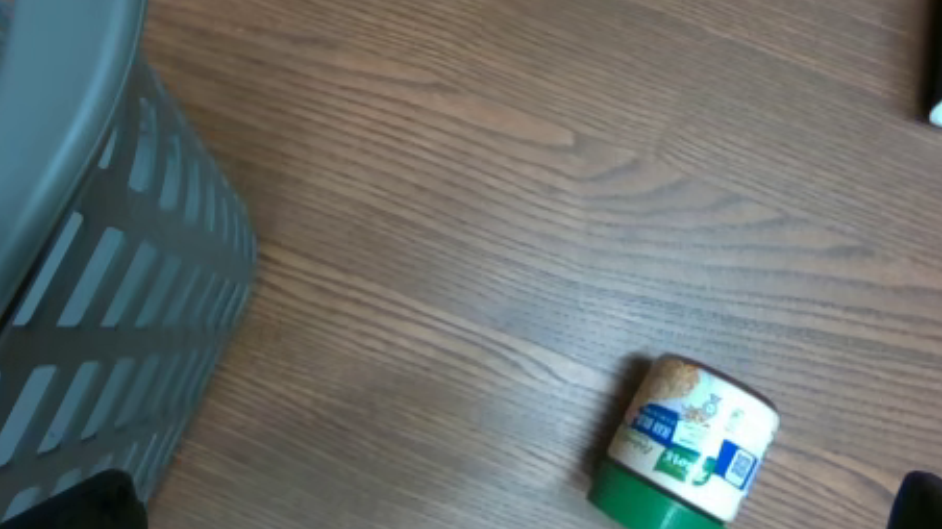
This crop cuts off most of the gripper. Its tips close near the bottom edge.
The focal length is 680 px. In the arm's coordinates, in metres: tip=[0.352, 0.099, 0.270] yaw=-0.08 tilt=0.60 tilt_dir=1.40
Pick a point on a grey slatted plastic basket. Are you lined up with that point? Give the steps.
Grey slatted plastic basket: at (34, 240)
Going straight down, the gripper lands at: (448, 405)
Error right in the picture: about -0.066 m
Error up in the picture: about 0.038 m
Picture right, in the arm's axes = (cos(yaw), sin(yaw)) = (cos(-0.08), sin(-0.08)) = (0.997, -0.080)
Picture up, in the arm's axes = (-sin(yaw), cos(yaw)) = (0.080, 0.997)
Move = error right * picture right + error up * picture up = -0.066 * (0.997, -0.080) + 0.038 * (0.080, 0.997) = (-0.063, 0.043) m
New position = tip + move = (0.352, 0.099) + (-0.063, 0.043) = (0.289, 0.142) m
Length of the move = sqrt((-0.063)^2 + 0.043^2) = 0.076 m
Lined up (within 0.02 m)? 0.076 >= 0.02, so no
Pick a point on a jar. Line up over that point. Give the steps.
Jar: at (678, 469)
Going straight down, the gripper lands at: (448, 405)
Error right in the picture: about 0.103 m
Error up in the picture: about -0.025 m
Picture right, in the arm's axes = (cos(yaw), sin(yaw)) = (cos(-0.08), sin(-0.08)) = (0.997, -0.080)
Picture up, in the arm's axes = (-sin(yaw), cos(yaw)) = (0.080, 0.997)
Move = error right * picture right + error up * picture up = 0.103 * (0.997, -0.080) + (-0.025) * (0.080, 0.997) = (0.101, -0.033) m
New position = tip + move = (0.352, 0.099) + (0.101, -0.033) = (0.453, 0.066) m
Length of the move = sqrt(0.101^2 + (-0.033)^2) = 0.106 m
Lined up already (within 0.02 m)? 0.106 >= 0.02, so no
